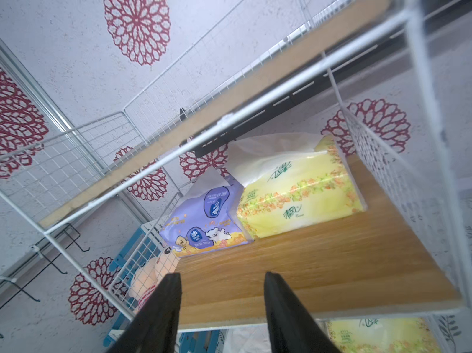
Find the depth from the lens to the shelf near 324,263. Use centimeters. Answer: 18.8
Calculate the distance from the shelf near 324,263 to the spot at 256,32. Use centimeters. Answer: 40.4
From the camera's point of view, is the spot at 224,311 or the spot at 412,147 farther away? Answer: spot at 412,147
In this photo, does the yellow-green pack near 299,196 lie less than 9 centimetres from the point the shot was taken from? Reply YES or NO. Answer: NO
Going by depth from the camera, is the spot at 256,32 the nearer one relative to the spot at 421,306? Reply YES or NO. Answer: NO
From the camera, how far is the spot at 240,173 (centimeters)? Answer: 25.3
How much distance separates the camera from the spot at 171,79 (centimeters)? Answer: 47.8
